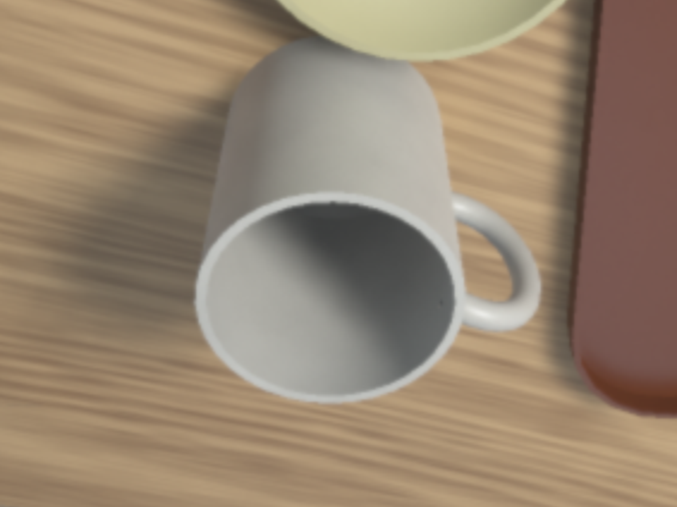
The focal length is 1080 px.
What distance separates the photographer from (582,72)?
0.392m

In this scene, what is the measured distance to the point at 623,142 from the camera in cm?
40.5

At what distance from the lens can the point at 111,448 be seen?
0.505 m

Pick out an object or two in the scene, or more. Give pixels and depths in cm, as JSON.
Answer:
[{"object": "mug", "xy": [336, 261], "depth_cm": 40.4}]

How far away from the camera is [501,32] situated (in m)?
0.353

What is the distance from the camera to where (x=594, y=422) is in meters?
0.497

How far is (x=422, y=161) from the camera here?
33.6 cm

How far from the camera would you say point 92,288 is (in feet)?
1.482

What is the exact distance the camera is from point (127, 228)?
43.4cm
